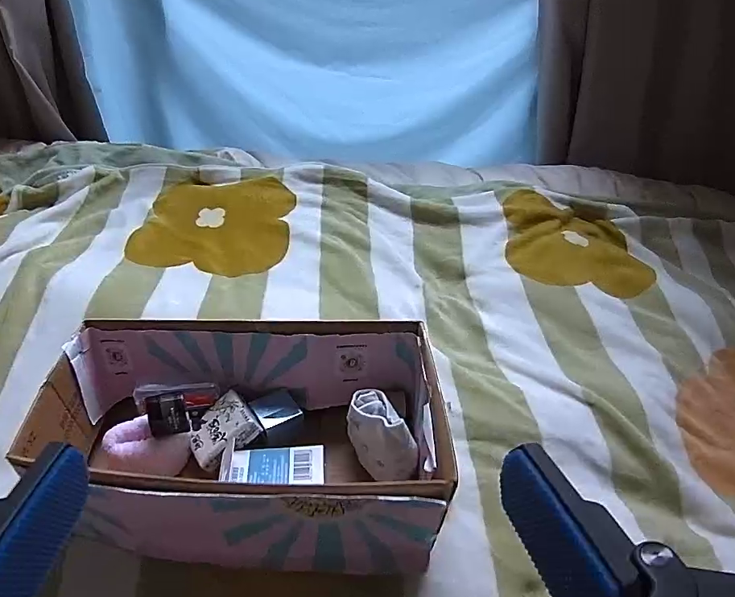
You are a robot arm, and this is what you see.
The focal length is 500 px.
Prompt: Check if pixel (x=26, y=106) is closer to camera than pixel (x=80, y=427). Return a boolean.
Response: False

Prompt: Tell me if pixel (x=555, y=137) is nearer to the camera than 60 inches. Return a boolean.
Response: True

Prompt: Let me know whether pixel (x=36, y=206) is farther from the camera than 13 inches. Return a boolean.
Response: True

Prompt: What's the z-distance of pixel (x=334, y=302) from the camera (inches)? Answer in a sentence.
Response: It's roughly 23.4 inches from the lens.

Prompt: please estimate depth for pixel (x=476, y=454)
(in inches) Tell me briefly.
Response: 16.7 inches.

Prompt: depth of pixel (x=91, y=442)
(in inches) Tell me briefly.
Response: Close to 15.5 inches.

